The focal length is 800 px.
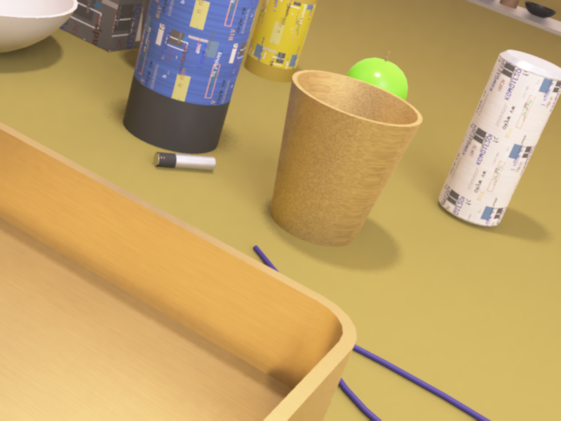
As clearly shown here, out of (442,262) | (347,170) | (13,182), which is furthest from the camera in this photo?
(442,262)

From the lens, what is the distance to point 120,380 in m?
0.349

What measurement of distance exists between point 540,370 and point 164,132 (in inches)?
12.04

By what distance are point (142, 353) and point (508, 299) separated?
277mm

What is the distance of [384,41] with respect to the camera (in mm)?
1188

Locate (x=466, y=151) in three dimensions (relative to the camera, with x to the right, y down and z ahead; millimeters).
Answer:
(146, -46, 626)

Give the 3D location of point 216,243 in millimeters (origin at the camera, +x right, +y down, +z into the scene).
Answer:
(-30, 15, 380)

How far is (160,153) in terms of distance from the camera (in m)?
0.559

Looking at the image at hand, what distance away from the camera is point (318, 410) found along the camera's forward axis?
0.331 metres

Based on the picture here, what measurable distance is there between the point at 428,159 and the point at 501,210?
13.4 cm

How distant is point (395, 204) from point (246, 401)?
1.001 feet

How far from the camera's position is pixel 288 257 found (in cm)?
50.1

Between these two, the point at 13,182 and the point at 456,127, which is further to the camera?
the point at 456,127

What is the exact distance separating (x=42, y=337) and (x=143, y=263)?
0.064 m

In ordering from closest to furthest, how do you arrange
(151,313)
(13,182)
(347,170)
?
1. (151,313)
2. (13,182)
3. (347,170)

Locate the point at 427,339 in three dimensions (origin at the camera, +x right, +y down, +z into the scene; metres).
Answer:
(0.085, 0.075, 0.463)

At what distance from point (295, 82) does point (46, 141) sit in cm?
17.8

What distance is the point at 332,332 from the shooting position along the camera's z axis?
1.166 feet

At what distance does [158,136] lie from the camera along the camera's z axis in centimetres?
59.0

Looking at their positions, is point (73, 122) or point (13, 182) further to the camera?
point (73, 122)

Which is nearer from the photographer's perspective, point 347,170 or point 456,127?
point 347,170

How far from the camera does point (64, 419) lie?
0.319 m

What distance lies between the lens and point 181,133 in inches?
23.21
